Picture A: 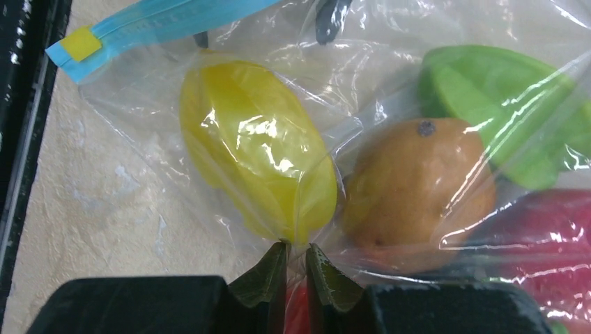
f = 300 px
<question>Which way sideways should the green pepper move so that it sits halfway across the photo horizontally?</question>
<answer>left</answer>
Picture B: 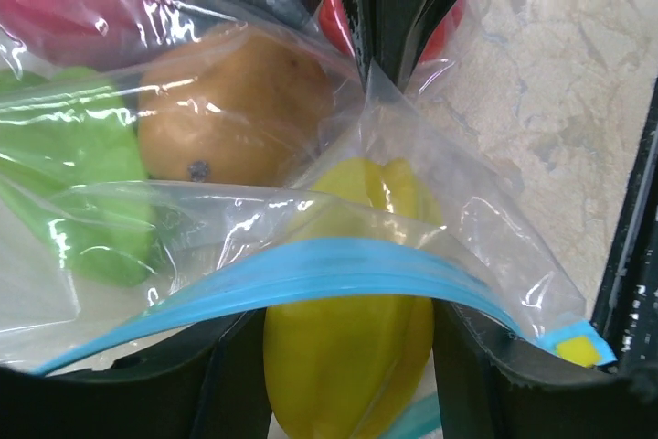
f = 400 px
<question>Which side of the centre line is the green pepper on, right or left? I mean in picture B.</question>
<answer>left</answer>
